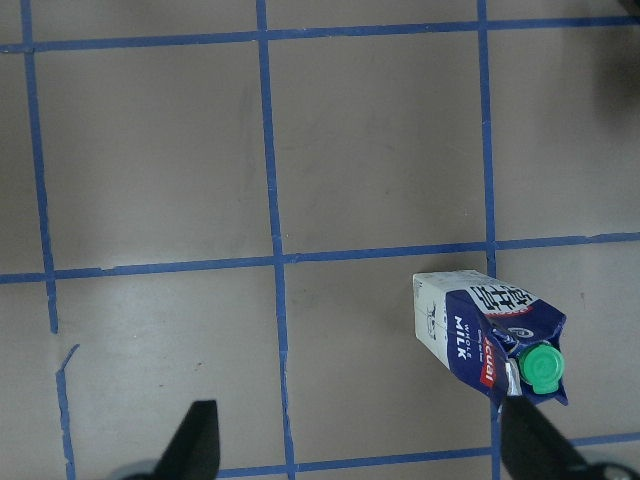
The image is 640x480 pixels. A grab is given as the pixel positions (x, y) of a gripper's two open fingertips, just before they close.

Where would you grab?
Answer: [[464, 386], [570, 342]]

